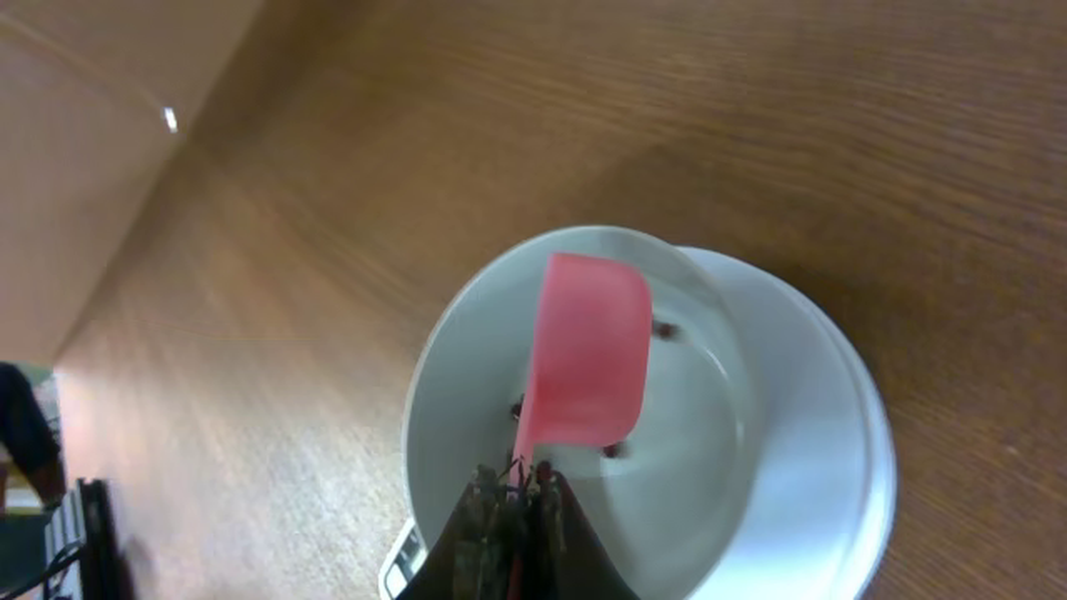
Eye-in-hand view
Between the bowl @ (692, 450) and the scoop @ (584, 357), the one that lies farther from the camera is the bowl.
